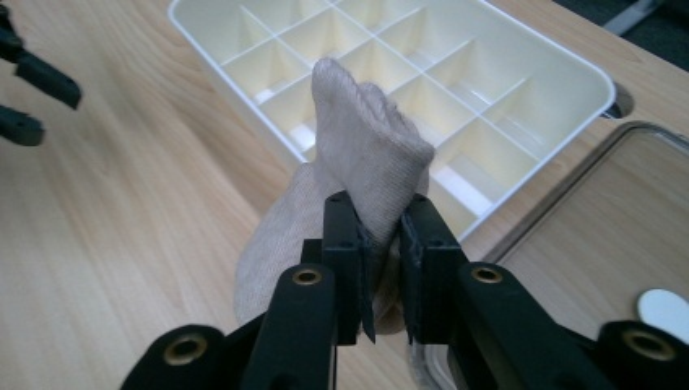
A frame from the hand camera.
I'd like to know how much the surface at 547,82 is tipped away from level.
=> Roughly 89°.
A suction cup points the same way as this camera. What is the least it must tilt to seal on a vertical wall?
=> Roughly 62°.
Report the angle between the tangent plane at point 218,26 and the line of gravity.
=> Roughly 8°.
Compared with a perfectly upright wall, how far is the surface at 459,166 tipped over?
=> Roughly 88°.
